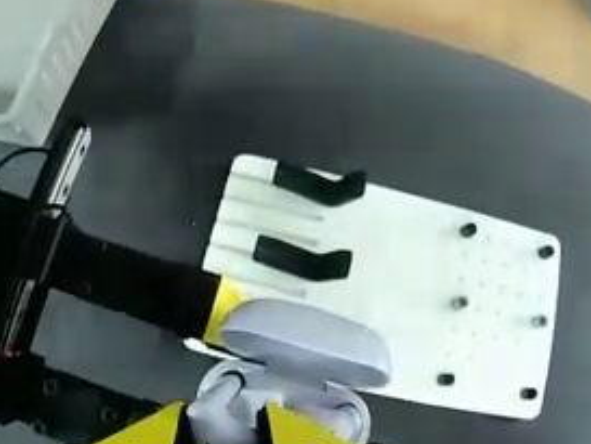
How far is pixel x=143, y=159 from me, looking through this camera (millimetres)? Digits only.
370
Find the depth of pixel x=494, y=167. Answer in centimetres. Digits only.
39.3
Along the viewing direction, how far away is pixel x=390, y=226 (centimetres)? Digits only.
36.0
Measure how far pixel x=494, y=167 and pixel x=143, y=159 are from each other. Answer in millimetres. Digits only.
312
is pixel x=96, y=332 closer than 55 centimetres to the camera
yes
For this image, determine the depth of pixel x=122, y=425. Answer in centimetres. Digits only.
12.2
